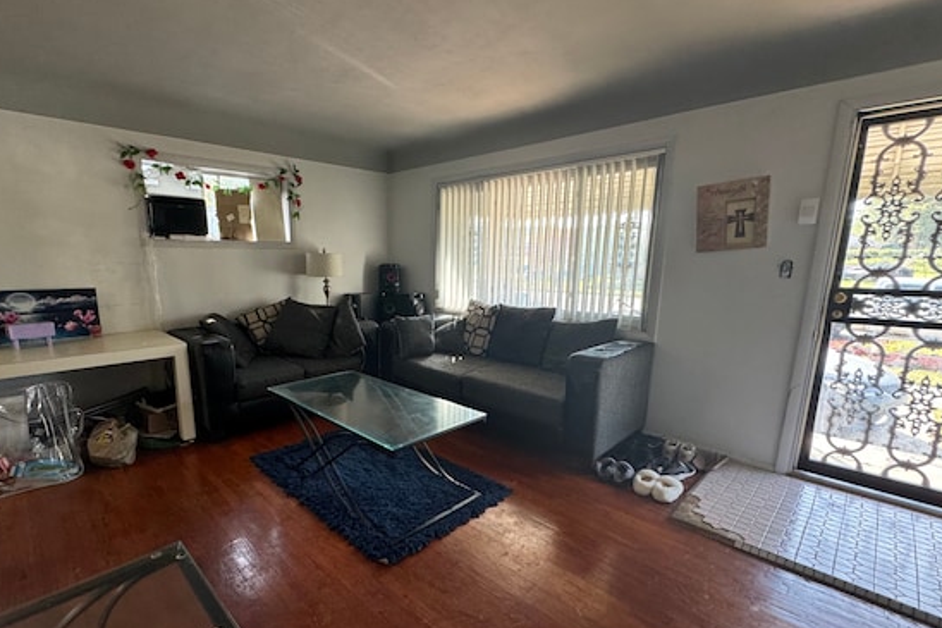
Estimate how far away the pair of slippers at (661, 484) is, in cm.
238.7
